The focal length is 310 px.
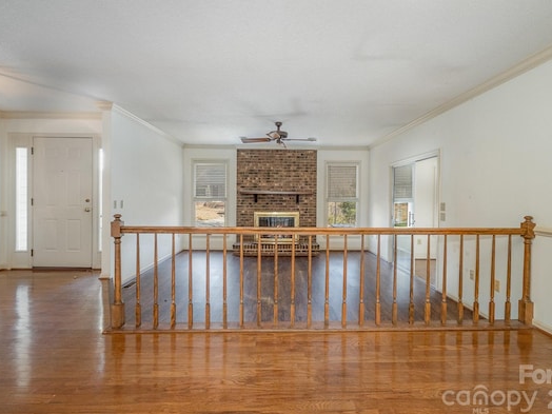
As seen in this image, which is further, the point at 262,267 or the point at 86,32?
the point at 262,267

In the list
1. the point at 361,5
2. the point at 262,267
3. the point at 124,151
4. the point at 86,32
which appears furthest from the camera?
the point at 262,267

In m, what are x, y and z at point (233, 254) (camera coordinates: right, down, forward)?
(-0.88, 0.99, 6.46)

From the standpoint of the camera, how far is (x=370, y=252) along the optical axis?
6672 mm

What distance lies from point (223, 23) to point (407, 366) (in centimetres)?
255

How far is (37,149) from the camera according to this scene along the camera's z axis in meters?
4.78

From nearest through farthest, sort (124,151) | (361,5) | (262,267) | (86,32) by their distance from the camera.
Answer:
(361,5) → (86,32) → (124,151) → (262,267)

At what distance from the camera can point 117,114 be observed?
4.15 m

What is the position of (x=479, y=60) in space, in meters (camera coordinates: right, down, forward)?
(1.69, -1.21, 2.44)

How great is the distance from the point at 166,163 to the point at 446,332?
5.28 meters

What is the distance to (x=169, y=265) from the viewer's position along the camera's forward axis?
5.37 metres

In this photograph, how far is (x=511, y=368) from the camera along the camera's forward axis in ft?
6.20

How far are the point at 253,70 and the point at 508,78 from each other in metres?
2.29

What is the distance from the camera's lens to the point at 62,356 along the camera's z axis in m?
2.17

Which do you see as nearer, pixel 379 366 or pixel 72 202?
pixel 379 366

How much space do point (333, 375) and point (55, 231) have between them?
15.7 ft

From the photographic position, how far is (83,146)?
4.77 m

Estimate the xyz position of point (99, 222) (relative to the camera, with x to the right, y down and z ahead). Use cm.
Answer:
(-270, 24, 484)

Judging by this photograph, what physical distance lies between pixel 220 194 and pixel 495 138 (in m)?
5.35

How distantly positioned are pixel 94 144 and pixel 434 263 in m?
5.92

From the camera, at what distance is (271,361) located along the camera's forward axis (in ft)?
6.65

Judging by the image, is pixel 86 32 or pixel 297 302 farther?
pixel 297 302

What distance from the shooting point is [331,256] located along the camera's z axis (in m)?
6.22
